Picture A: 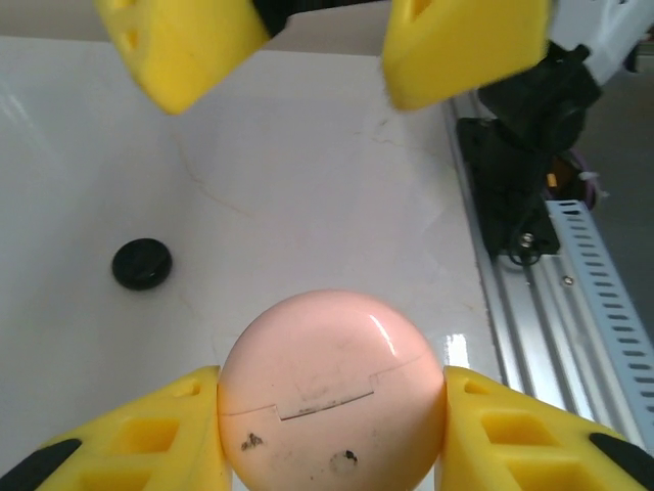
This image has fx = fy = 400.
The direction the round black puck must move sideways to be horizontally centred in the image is right.
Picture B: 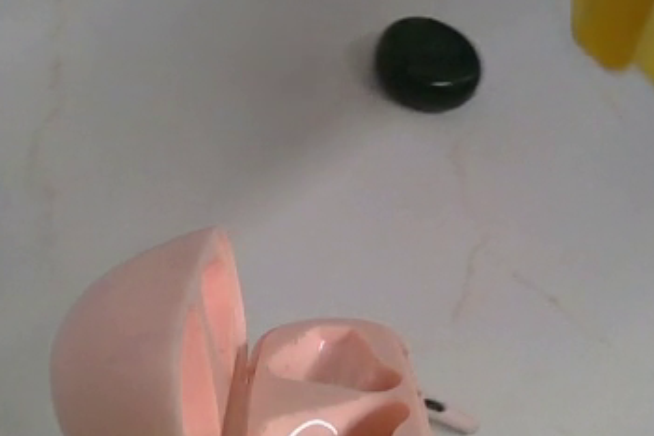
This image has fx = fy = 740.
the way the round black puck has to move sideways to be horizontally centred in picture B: left.
